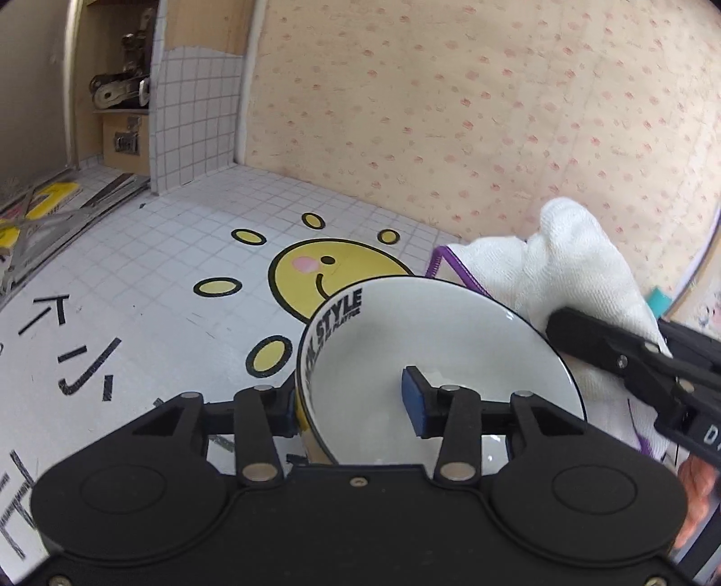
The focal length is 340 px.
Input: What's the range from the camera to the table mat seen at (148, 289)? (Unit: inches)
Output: The table mat seen at (148, 289) sits about 7.8 inches away.
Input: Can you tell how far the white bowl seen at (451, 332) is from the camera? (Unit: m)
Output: Approximately 0.155 meters.
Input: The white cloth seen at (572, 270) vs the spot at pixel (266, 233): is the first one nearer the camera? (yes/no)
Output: Yes.
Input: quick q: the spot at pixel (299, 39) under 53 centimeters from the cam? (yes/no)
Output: Yes.
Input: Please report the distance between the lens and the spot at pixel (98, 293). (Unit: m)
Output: Approximately 0.183 meters.
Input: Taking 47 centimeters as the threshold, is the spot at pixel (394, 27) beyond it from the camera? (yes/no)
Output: No.
